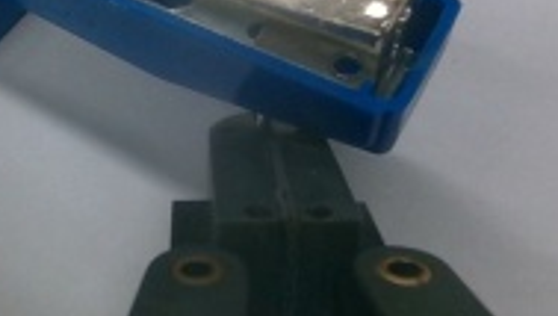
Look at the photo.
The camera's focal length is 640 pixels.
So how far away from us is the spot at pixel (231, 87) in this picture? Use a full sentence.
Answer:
The z-distance from the camera to the spot at pixel (231, 87) is 0.091 m.
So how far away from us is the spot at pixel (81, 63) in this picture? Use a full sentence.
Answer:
The z-distance from the camera to the spot at pixel (81, 63) is 0.127 m.
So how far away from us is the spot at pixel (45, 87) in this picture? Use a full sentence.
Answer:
The z-distance from the camera to the spot at pixel (45, 87) is 0.123 m.
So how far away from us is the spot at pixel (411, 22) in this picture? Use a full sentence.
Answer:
The z-distance from the camera to the spot at pixel (411, 22) is 0.093 m.
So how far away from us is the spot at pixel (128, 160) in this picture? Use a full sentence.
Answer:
The z-distance from the camera to the spot at pixel (128, 160) is 0.117 m.
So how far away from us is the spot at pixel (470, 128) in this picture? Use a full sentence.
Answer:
The z-distance from the camera to the spot at pixel (470, 128) is 0.126 m.
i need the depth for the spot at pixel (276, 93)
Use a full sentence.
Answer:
The distance from the camera to the spot at pixel (276, 93) comes out to 0.089 m.
